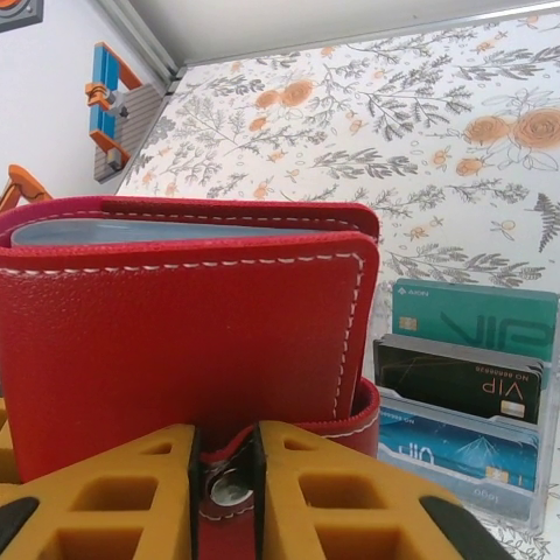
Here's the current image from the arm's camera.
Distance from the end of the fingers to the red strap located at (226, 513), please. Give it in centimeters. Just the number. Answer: 1.4
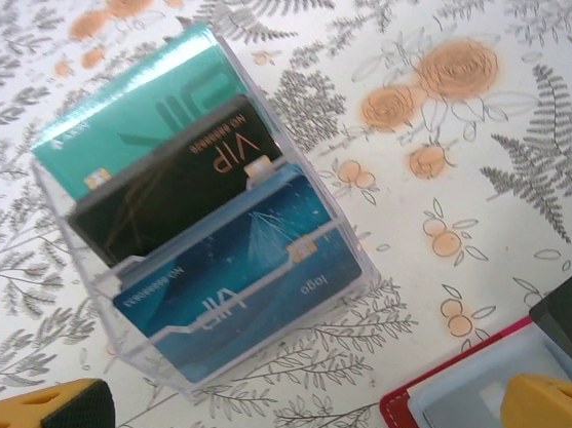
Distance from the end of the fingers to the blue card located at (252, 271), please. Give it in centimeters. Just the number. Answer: 8.0
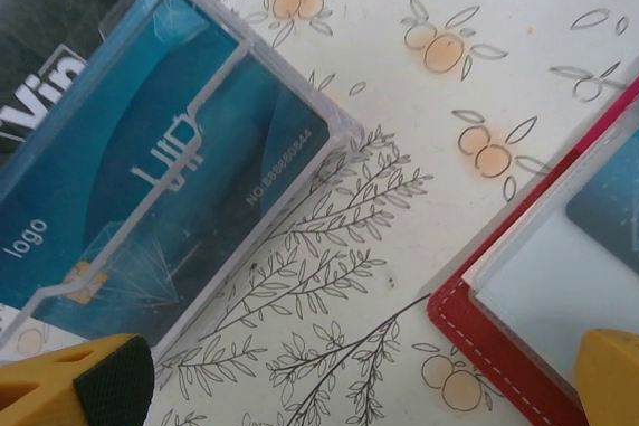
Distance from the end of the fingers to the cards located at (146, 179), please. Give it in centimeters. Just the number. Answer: 7.0
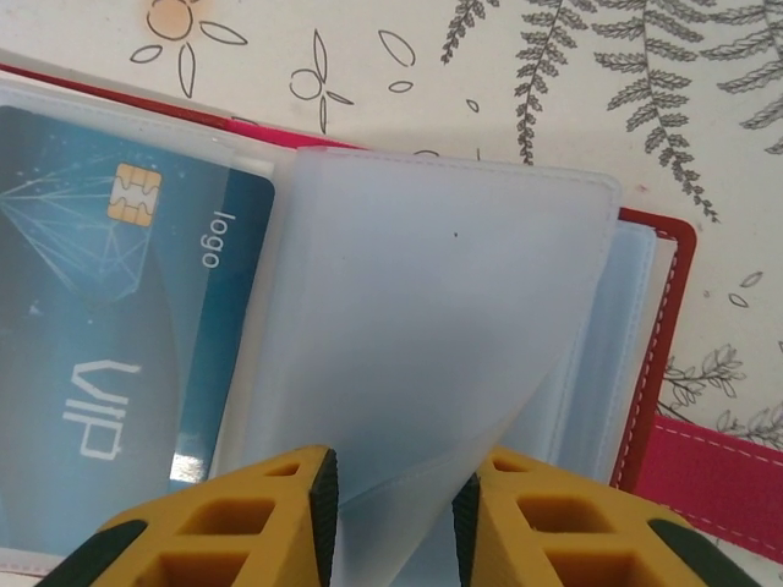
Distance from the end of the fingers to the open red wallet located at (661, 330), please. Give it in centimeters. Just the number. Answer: 6.6
